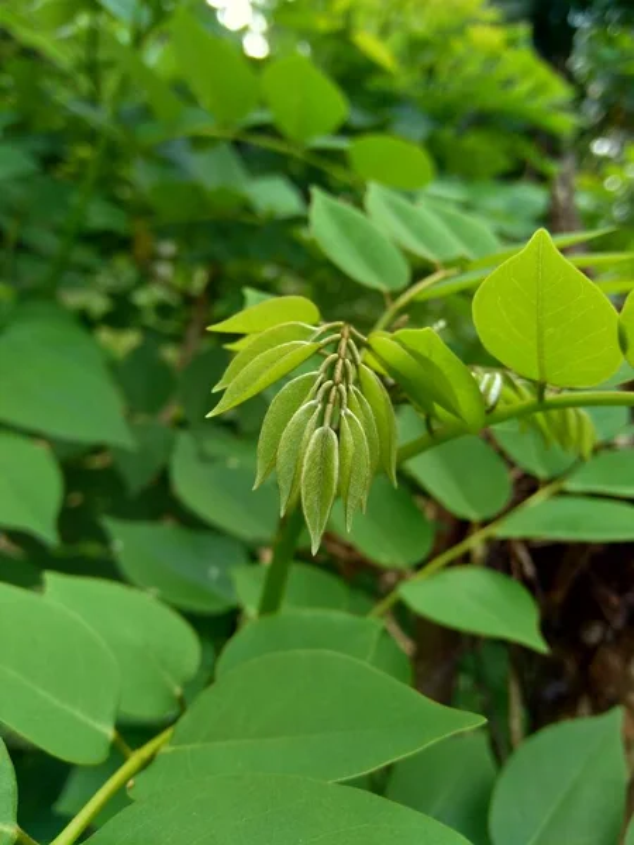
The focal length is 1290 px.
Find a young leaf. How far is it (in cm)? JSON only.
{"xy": [302, 723], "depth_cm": 19.4}
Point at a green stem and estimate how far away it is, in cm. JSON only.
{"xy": [467, 545], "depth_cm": 26.3}
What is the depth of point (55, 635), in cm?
20.1
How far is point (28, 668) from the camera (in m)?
0.196
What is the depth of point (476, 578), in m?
0.251
